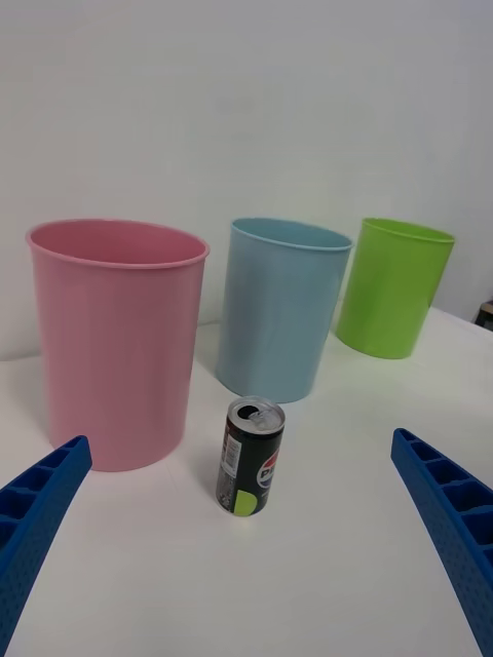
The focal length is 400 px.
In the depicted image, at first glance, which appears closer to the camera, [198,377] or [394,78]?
[198,377]

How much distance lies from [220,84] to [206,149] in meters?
0.090

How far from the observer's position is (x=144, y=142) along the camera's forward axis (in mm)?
556

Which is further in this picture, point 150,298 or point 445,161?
point 445,161

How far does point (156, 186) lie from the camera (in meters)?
0.591

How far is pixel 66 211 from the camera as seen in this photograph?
1.764 ft

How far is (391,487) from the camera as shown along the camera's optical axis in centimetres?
43.8

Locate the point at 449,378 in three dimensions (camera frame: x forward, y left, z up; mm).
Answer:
(691, -351, -82)

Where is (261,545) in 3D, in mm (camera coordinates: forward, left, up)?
(356, -15, -191)

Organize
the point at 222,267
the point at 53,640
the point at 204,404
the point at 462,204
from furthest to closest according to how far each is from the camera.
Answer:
the point at 462,204, the point at 222,267, the point at 204,404, the point at 53,640

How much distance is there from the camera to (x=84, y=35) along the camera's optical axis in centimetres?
46.8

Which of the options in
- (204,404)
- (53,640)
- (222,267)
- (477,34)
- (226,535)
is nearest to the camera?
(53,640)

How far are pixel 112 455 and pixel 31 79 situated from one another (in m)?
0.431

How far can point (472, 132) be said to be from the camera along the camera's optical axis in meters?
0.981

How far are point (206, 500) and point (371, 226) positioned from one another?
51.6 cm

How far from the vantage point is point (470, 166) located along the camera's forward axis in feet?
3.401

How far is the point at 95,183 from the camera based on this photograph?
0.542m

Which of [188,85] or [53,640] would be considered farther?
[188,85]

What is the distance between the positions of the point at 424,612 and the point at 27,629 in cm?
29.7

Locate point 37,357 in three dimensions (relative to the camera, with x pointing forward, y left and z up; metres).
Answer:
(0.594, 0.307, -0.040)

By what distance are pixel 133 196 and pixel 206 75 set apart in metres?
0.199

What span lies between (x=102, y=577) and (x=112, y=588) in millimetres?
13

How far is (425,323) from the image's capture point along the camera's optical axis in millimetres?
915
